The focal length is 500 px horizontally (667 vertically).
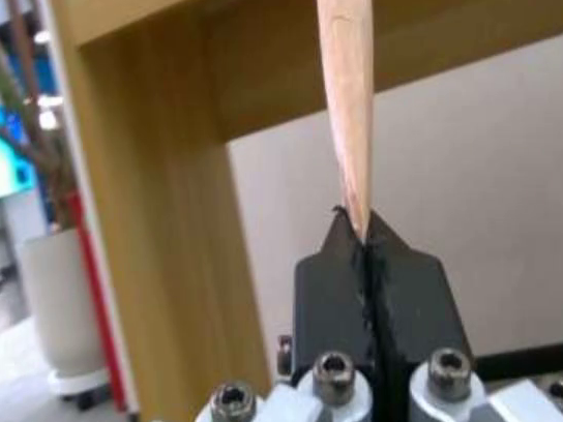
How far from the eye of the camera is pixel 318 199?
1243 mm

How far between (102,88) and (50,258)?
120.4 centimetres

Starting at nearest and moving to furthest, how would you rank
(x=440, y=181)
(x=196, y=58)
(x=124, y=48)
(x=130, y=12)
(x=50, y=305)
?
(x=130, y=12) → (x=124, y=48) → (x=196, y=58) → (x=440, y=181) → (x=50, y=305)

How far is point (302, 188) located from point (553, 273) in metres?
0.61

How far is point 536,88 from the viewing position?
3.472 feet

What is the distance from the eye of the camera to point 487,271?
113.3 centimetres

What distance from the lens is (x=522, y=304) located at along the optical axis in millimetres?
1116

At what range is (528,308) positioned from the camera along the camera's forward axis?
1.11m

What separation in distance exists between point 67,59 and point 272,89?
411 mm

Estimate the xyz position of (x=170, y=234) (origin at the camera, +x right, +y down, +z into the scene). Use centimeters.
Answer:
(-16.5, 2.7, 75.4)

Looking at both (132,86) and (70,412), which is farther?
(70,412)

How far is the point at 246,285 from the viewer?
0.99m

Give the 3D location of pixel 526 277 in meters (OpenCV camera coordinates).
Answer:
(0.565, 0.116, 1.107)

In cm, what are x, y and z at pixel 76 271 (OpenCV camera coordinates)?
(-71.2, 16.1, 176.8)

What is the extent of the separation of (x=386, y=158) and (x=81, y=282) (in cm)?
115.4

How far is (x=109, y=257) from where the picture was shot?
62.9cm

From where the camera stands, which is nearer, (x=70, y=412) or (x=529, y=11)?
(x=529, y=11)

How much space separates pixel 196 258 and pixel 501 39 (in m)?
0.58

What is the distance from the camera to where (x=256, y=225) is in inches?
51.25

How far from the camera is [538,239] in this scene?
1090mm

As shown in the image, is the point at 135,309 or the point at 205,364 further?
the point at 205,364

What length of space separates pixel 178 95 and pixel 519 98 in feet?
2.39

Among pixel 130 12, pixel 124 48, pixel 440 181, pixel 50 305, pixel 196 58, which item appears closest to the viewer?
pixel 130 12
